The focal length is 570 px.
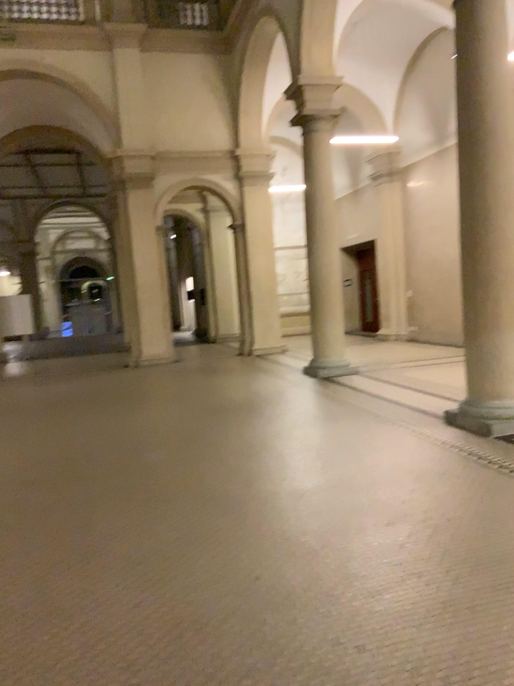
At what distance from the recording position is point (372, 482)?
4105 millimetres

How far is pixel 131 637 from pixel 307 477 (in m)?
2.14

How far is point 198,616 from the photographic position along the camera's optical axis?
2.54 m

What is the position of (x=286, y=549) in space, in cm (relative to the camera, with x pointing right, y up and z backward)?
(17, -118, -314)

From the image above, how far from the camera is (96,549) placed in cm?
328

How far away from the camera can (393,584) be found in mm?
2697

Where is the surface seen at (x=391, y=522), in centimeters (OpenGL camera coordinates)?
(80, -111, -340)

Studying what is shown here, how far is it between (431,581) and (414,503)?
3.21 feet

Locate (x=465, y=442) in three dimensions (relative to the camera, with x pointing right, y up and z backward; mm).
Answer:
(1793, -910, -4867)

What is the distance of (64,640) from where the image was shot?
2414mm

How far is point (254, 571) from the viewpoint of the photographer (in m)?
2.92

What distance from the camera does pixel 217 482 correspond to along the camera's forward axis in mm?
4328

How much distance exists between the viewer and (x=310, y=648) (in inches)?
89.2

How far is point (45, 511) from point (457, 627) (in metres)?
2.77

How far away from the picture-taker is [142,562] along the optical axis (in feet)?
10.1
